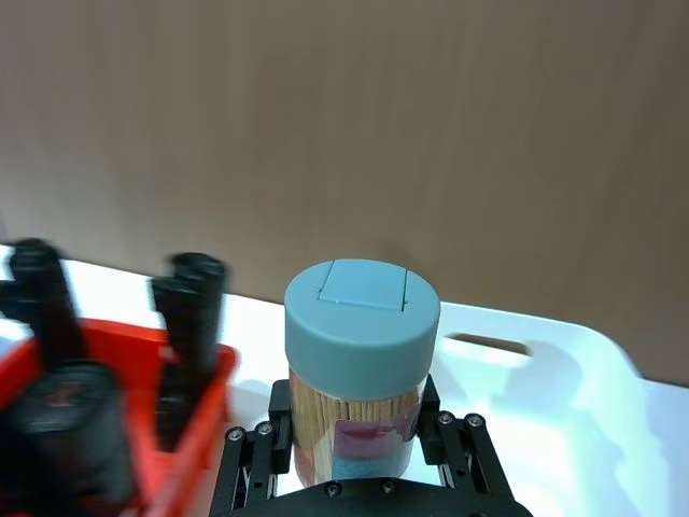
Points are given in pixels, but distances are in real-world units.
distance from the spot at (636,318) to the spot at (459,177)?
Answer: 10.1 inches
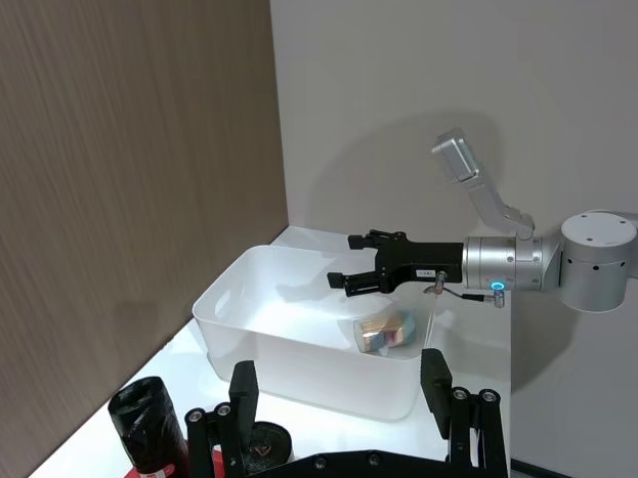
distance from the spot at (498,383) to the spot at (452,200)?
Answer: 14.5 inches
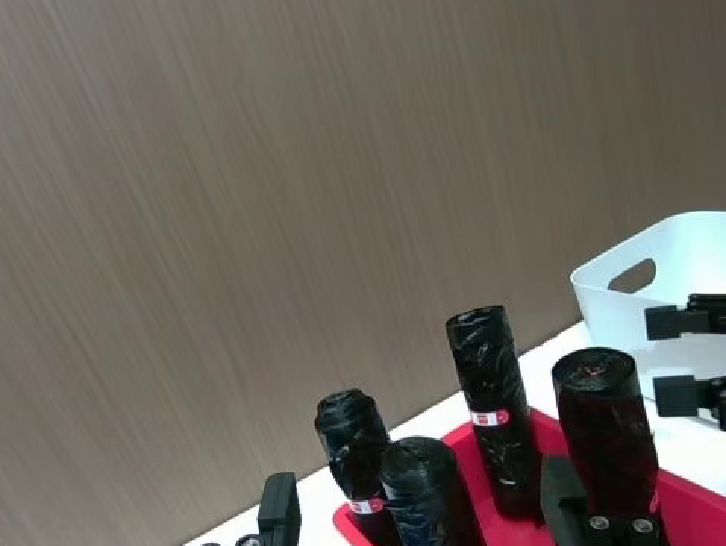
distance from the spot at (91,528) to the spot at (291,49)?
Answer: 18.0 inches
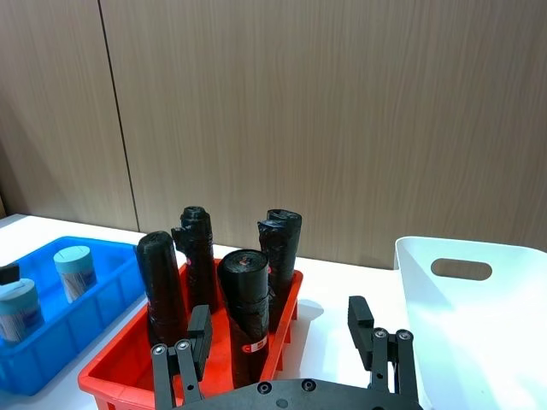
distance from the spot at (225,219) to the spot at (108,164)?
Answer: 11.4 inches
